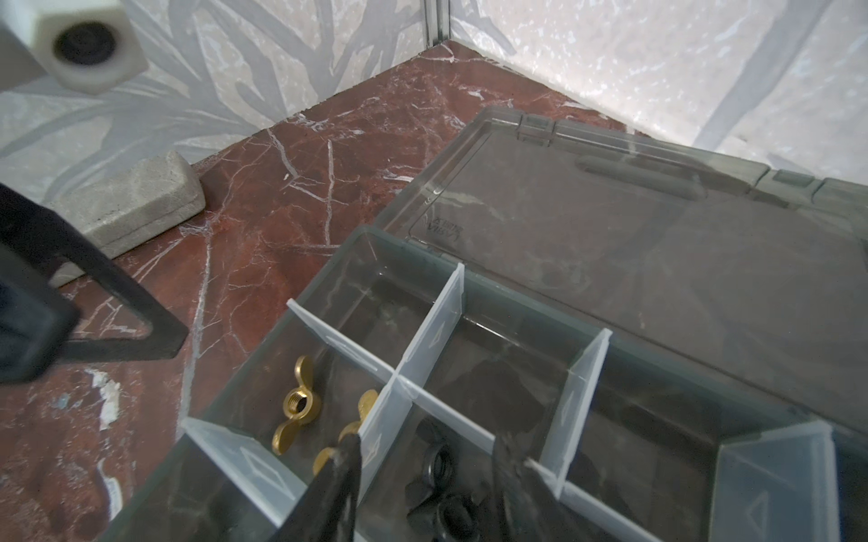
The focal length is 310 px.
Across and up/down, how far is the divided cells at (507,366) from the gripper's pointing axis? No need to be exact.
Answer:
right by 0.05 m / down by 0.04 m
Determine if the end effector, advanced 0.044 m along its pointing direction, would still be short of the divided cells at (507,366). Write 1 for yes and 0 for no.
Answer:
1
